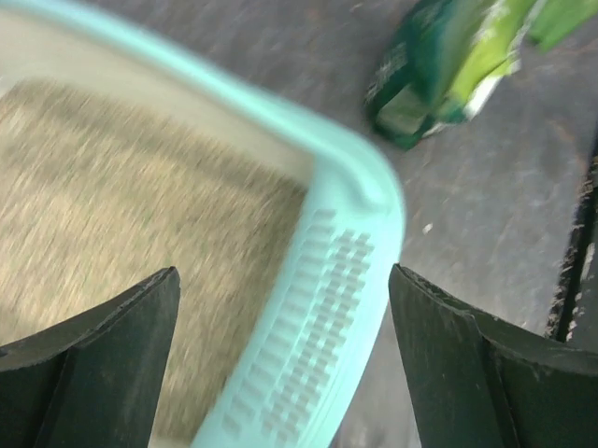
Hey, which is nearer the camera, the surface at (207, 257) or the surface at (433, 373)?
That would be the surface at (433, 373).
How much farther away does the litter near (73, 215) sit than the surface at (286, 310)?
About 91 mm.
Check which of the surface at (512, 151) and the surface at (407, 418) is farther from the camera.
The surface at (512, 151), I'd say.
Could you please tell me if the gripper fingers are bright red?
No, the gripper fingers are dark.
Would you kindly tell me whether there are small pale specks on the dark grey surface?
Yes, there are small pale specks scattered on it.
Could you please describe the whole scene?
Two dark gripper fingers reach in from the bottom of the view, over a container with a pale mint-green rim and a textured tan interior. The container sits on a dark grey surface with small pale specks on it. A blurry green object with dark and bright green parts is near the top right.
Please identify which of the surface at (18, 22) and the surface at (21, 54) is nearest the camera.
The surface at (18, 22) is nearer.
